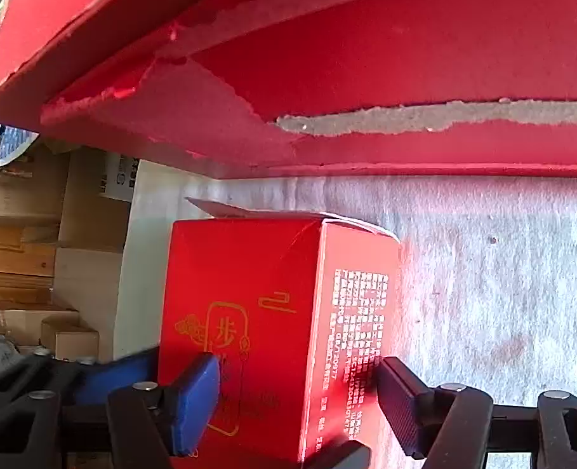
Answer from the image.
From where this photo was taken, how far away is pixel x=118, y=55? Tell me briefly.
Somewhere near 0.07 metres.

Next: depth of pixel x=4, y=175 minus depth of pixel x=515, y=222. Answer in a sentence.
That's about 0.74 metres.

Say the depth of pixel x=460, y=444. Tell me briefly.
Roughly 0.07 metres.

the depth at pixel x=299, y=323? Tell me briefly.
0.13 metres, roughly.

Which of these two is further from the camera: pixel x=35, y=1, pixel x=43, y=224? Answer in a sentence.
That would be pixel x=43, y=224.

